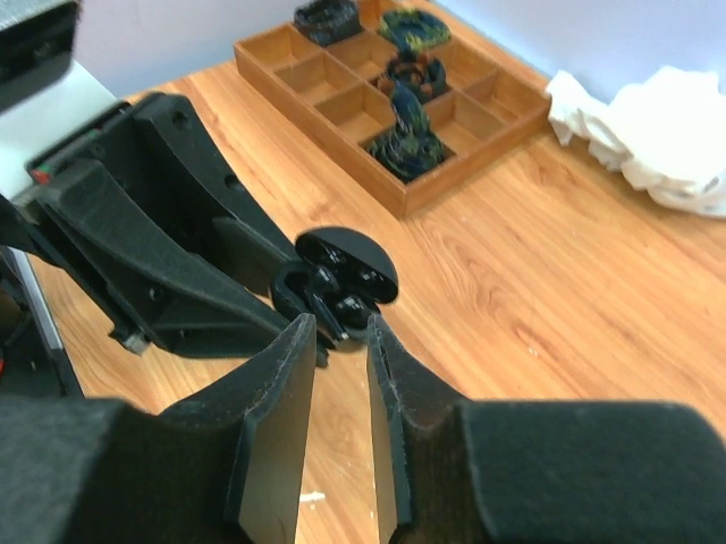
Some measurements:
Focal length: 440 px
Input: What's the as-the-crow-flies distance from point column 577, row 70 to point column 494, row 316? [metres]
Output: It's about 0.448 metres.
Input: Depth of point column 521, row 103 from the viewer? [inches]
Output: Estimated at 22.9 inches.
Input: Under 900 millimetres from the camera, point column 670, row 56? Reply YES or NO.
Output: YES
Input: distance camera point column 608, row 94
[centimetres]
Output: That's 62.9 centimetres.
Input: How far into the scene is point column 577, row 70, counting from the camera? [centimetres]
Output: Point column 577, row 70 sits about 65.0 centimetres away.
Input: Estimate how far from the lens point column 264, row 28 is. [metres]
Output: Somewhere near 0.683 metres.
